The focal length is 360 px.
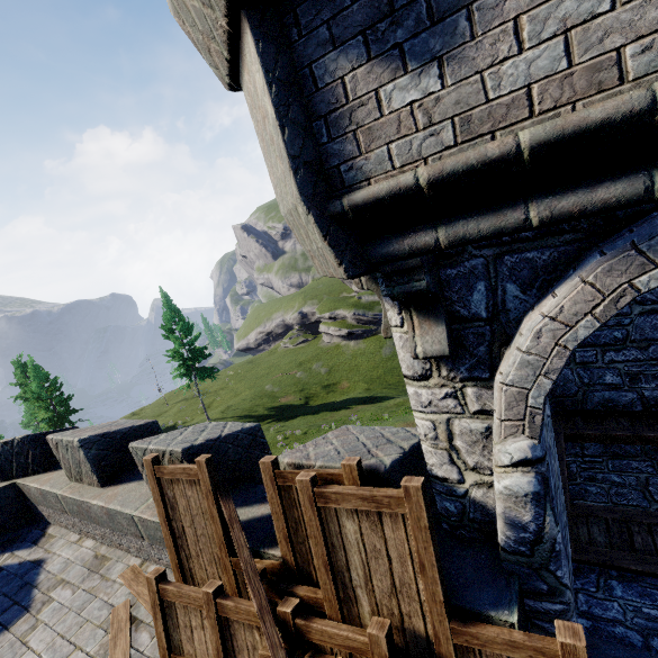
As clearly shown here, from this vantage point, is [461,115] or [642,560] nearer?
[461,115]

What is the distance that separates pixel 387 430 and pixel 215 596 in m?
2.60

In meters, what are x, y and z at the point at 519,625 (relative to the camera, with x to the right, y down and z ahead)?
(1.50, 2.34, 2.82)

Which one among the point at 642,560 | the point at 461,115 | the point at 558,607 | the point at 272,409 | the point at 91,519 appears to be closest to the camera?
the point at 461,115

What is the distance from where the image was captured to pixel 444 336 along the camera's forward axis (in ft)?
9.05

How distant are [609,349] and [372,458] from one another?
4860 millimetres

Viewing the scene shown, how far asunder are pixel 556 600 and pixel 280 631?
2.48 m

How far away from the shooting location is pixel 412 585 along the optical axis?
303 cm

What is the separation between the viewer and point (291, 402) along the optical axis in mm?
42952

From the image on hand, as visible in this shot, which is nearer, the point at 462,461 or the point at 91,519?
the point at 462,461

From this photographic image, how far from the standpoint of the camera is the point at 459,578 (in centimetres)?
320

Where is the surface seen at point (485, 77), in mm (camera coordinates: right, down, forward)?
(808, -1297, 1818)

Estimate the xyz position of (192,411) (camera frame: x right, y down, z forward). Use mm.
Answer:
(-18124, 11002, 48804)

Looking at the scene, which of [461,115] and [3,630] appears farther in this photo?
[3,630]

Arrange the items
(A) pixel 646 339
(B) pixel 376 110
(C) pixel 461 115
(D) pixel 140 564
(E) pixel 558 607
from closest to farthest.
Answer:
(C) pixel 461 115 < (B) pixel 376 110 < (E) pixel 558 607 < (A) pixel 646 339 < (D) pixel 140 564

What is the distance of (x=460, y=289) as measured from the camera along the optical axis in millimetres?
2743

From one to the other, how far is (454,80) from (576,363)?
233 inches

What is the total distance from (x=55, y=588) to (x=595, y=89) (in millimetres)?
9219

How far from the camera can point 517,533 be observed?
2911 millimetres

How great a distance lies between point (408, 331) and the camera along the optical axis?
292 cm

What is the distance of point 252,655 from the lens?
3.75 meters

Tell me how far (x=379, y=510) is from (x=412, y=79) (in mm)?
3078

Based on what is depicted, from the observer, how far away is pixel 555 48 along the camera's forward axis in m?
1.65
